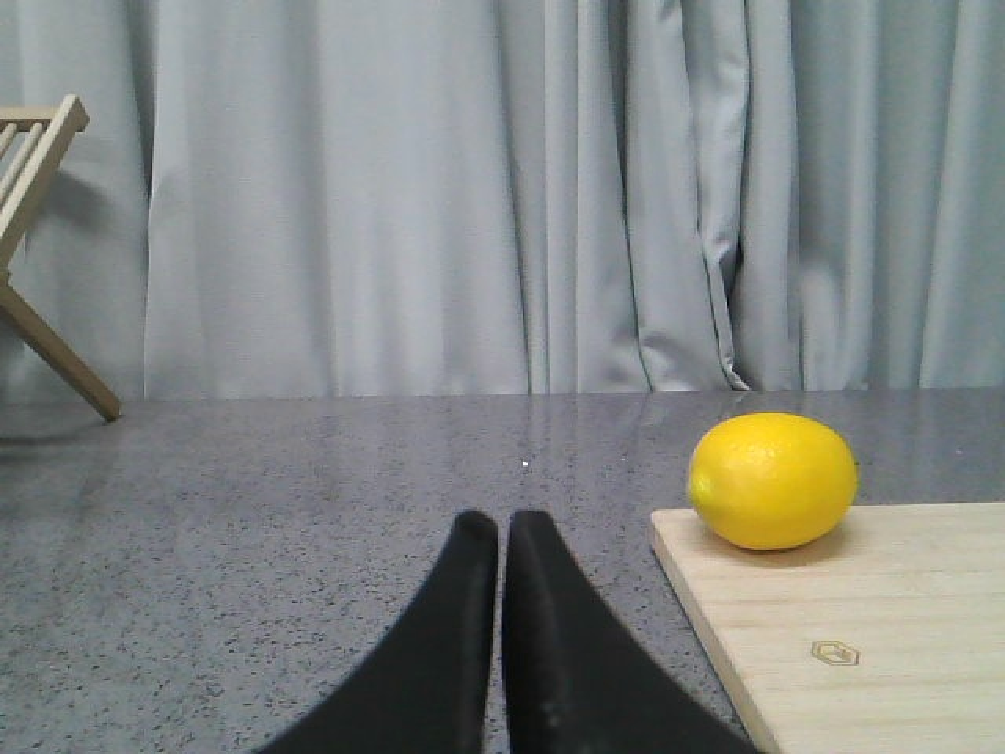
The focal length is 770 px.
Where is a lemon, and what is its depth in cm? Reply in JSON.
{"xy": [773, 478], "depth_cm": 35.0}
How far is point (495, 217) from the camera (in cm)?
72.1
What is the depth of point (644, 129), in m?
0.70
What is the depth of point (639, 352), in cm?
76.1
